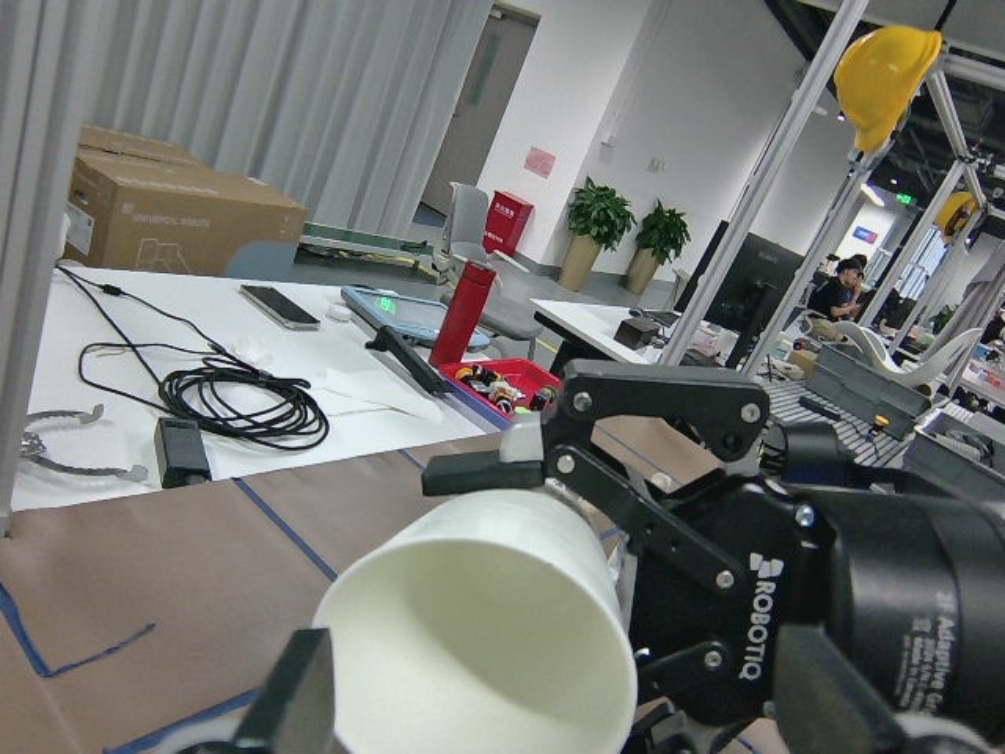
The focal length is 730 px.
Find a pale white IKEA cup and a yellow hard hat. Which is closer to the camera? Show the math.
Pale white IKEA cup: at (479, 640), depth ~ 18.6 cm
Yellow hard hat: at (881, 69), depth ~ 160.2 cm
Comparison: 18.6 < 160.2
Closer: pale white IKEA cup
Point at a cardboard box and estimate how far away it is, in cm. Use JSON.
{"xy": [148, 208], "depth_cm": 268.6}
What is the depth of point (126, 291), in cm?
120.3
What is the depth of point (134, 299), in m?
1.184
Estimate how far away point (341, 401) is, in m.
1.157
